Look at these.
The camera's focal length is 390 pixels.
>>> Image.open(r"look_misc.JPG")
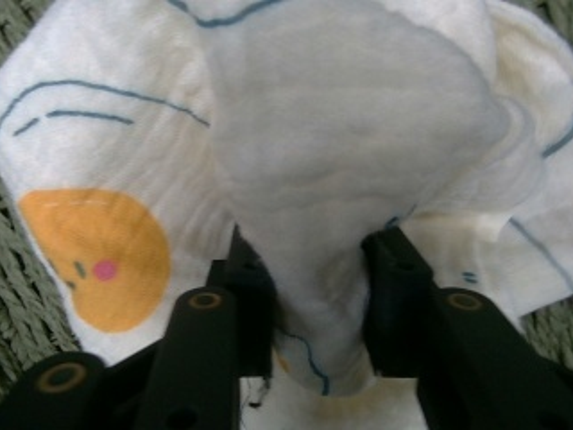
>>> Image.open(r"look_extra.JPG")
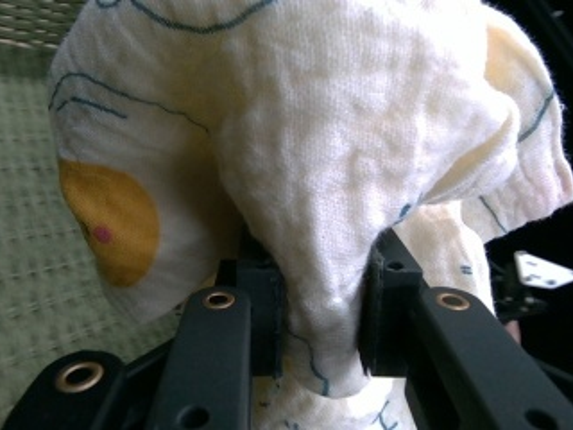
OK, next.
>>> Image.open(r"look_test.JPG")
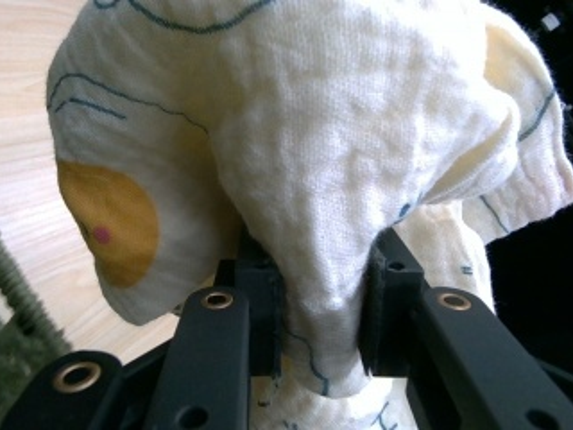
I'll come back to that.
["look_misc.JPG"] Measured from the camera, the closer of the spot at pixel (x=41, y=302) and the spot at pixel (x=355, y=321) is the spot at pixel (x=355, y=321).
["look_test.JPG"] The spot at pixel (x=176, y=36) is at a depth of 7.3 cm.
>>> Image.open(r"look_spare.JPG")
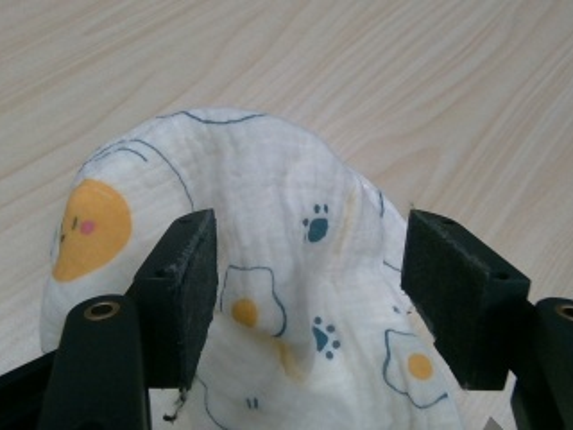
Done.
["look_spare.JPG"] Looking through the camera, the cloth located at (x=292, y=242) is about 12.7 cm away.
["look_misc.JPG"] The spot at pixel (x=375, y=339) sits 8.1 cm from the camera.
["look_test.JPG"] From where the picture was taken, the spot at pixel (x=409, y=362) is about 8.0 cm away.
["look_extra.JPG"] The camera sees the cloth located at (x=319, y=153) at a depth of 7.1 cm.
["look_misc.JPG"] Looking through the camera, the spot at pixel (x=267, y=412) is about 9.5 cm away.
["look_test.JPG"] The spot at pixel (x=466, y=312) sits 6.9 cm from the camera.
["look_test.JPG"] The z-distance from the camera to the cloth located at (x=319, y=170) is 7.4 cm.
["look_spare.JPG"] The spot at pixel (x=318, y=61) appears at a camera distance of 23.4 cm.
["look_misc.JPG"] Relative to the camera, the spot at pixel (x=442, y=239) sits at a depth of 10.3 cm.
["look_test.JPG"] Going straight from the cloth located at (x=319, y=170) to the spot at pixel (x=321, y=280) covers 2.2 cm.
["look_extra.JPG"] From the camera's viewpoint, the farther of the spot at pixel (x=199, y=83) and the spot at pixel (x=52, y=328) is the spot at pixel (x=52, y=328).
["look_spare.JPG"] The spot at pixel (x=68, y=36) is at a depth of 21.6 cm.
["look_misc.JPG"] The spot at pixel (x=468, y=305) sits 7.2 cm from the camera.
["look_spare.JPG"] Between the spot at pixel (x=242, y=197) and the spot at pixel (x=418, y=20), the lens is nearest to the spot at pixel (x=242, y=197).
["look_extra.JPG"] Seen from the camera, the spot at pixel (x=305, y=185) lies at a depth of 7.3 cm.
